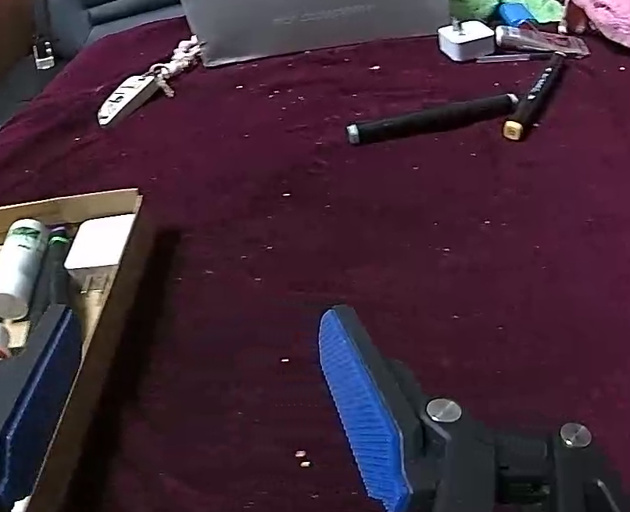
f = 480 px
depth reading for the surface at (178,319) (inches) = 11.0
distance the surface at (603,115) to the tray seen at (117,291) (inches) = 15.5
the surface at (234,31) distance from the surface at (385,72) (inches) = 6.8
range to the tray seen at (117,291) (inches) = 10.5
